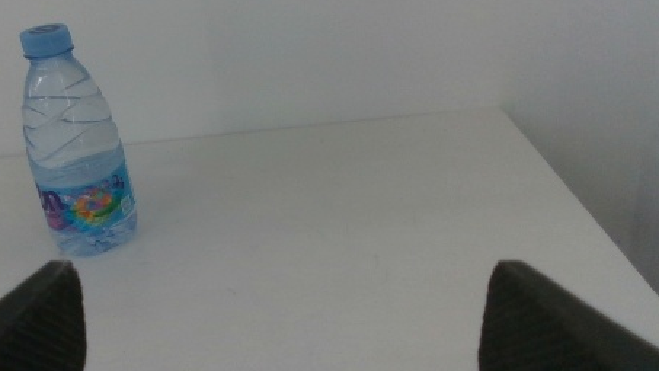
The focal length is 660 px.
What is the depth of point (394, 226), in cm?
47.4
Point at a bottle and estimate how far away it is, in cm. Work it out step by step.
Location: (76, 154)
Edge pixels: (36, 26), (104, 249)
Apparent size = sqrt((104 - 36)^2 + (249 - 26)^2) = 233 px
Actual size: about 16.4 cm
Depth = focal length * actual size / apparent size = 660 * 16.4 / 233 = 46.5 cm
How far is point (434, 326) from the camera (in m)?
0.38
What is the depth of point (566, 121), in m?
0.64
